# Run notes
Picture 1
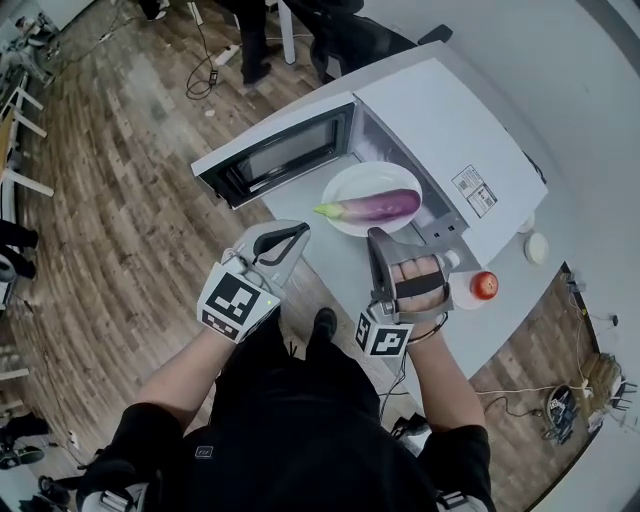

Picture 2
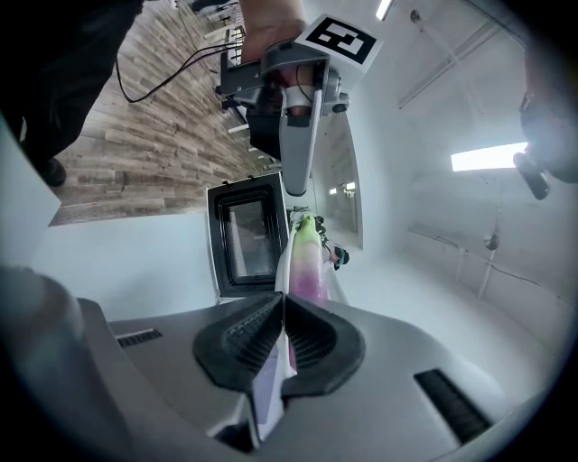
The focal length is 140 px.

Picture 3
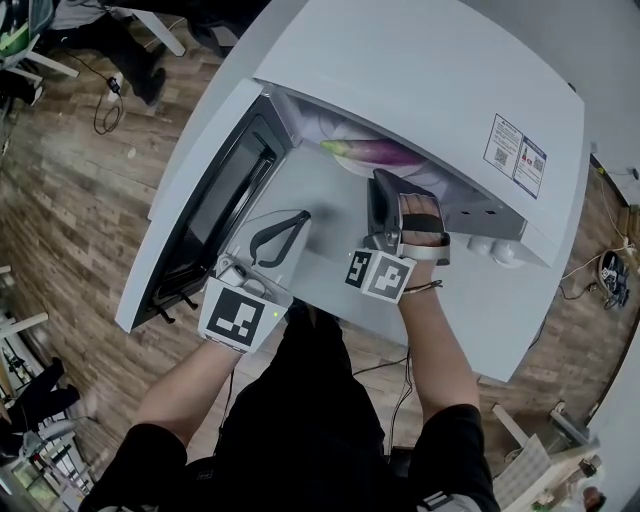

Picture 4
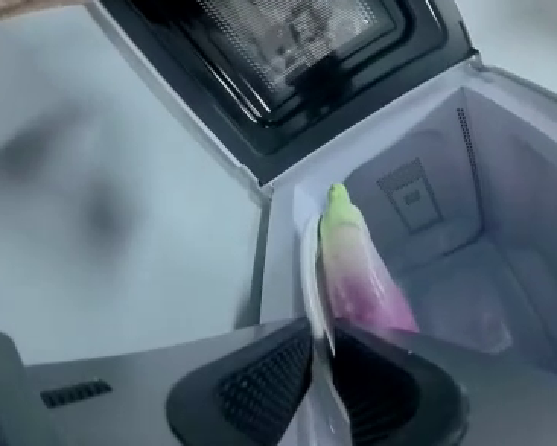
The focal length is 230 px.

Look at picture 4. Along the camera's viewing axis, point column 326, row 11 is five inches out.
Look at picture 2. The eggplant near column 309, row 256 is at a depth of five inches.
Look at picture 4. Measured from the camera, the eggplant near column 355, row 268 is five inches away.
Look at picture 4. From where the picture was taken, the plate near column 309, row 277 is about five inches away.
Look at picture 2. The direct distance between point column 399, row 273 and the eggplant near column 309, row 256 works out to ninety-three inches.
